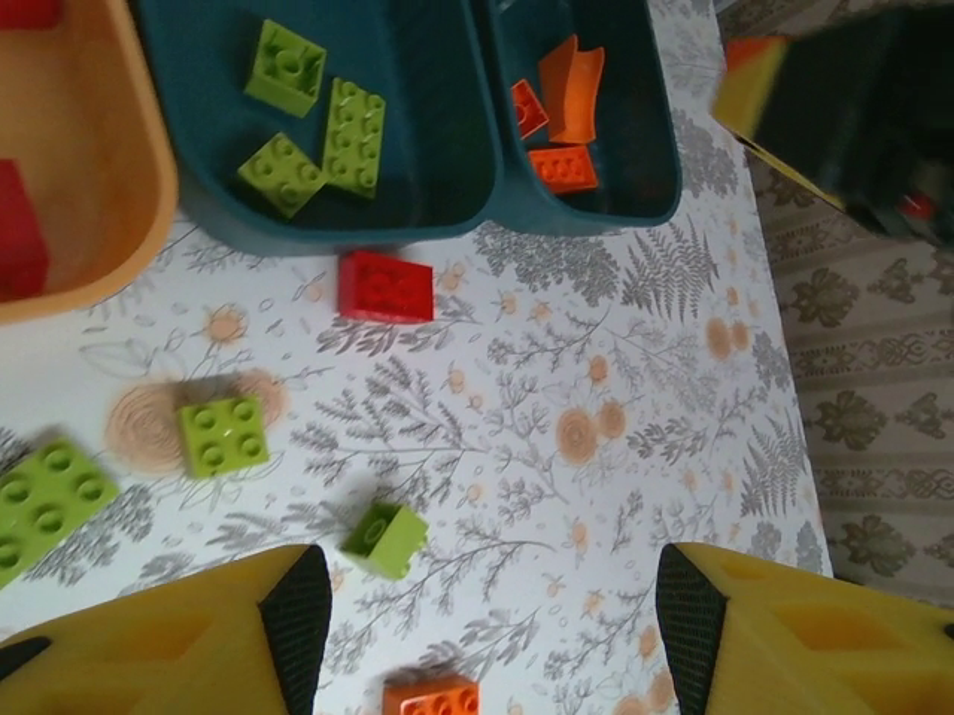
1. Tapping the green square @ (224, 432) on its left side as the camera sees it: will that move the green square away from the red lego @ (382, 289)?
No.
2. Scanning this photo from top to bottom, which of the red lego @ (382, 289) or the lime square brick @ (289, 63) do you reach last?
The red lego.
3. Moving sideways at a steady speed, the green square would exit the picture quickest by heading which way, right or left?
Left.
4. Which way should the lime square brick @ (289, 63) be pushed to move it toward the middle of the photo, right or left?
Right.
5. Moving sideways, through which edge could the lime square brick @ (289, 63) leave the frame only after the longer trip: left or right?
Right.
